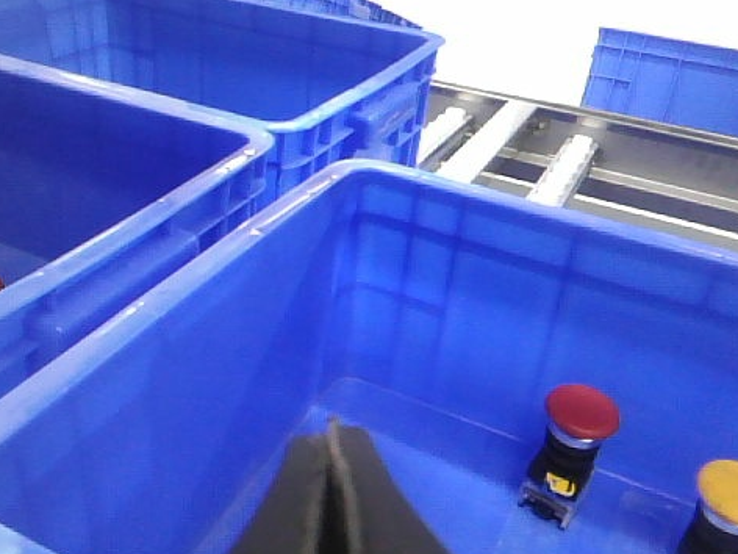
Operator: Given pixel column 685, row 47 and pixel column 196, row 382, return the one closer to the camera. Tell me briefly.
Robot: Looks like pixel column 196, row 382.
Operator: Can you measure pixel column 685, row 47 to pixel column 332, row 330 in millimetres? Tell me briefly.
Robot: Around 780 millimeters.
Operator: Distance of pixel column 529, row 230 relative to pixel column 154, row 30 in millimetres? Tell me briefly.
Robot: Roughly 588 millimeters in a straight line.
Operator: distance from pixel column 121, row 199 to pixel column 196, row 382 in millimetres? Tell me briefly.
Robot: About 243 millimeters, straight-line.
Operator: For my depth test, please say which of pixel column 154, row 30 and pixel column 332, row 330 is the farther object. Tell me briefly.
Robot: Farther: pixel column 154, row 30
